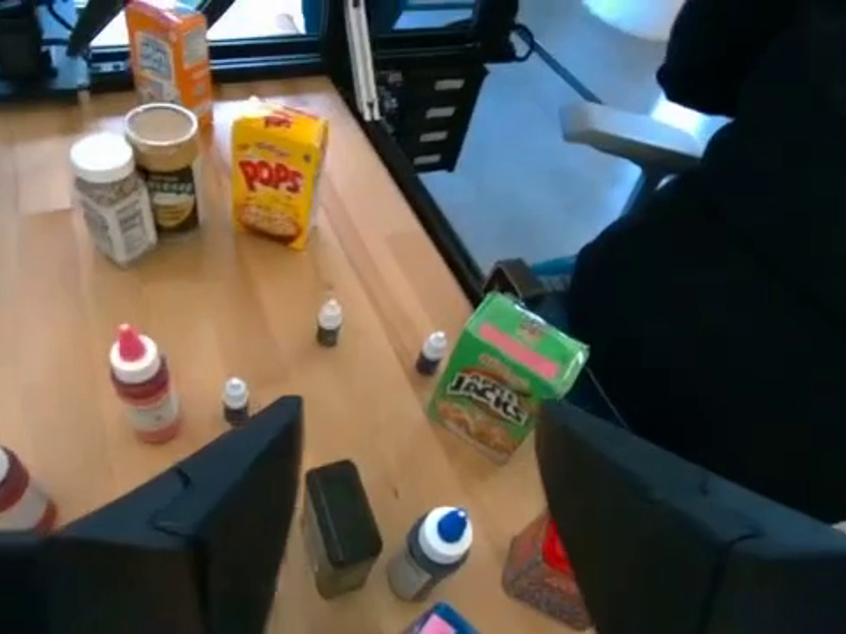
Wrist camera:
From the end effector fingertips to the black-lidded jar at (337, 518) it is 0.23 m.
